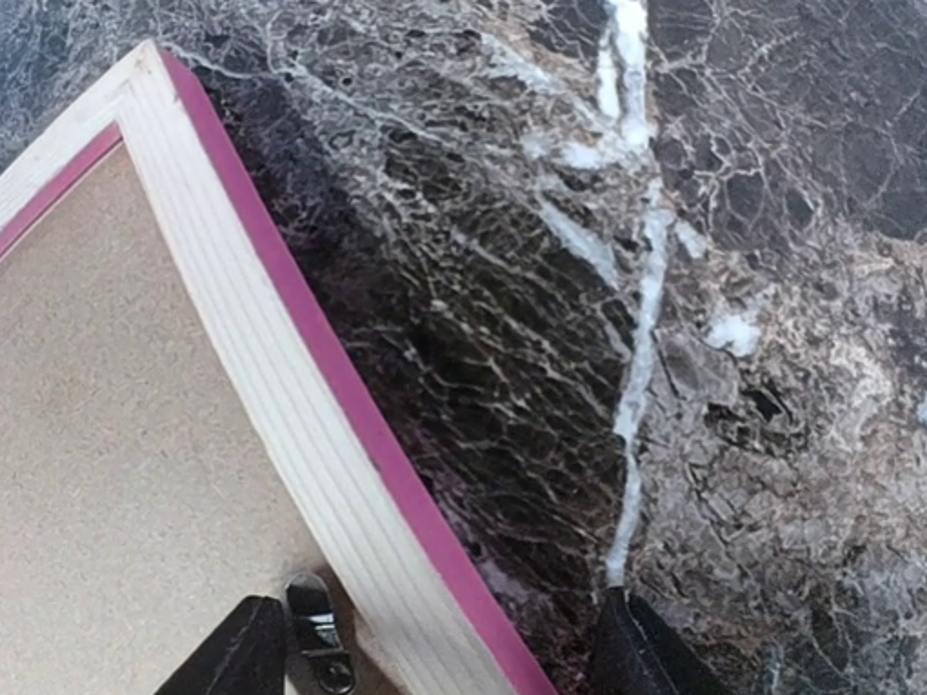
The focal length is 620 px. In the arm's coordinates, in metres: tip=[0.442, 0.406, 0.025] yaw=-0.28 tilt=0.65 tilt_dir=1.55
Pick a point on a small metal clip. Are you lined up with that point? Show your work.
Small metal clip: at (308, 601)
Going straight down, the gripper lands at: (442, 628)
Gap right in the image ≈ -0.025 m
Gap up in the image ≈ 0.002 m
Image right, in the arm's axes = (cos(yaw), sin(yaw)) = (cos(-0.28), sin(-0.28)) = (0.961, -0.276)
Image up, in the arm's axes = (-sin(yaw), cos(yaw)) = (0.276, 0.961)
Move = gap right × image right + gap up × image up = -0.025 × (0.961, -0.276) + 0.002 × (0.276, 0.961) = (-0.023, 0.009) m
Goal = tip + move = (0.442, 0.406) + (-0.023, 0.009) = (0.419, 0.415) m
Length of the move = √((-0.023)² + 0.009²) = 0.025 m
Lined up (within 0.02 m)? 0.025 ≥ 0.02, so no
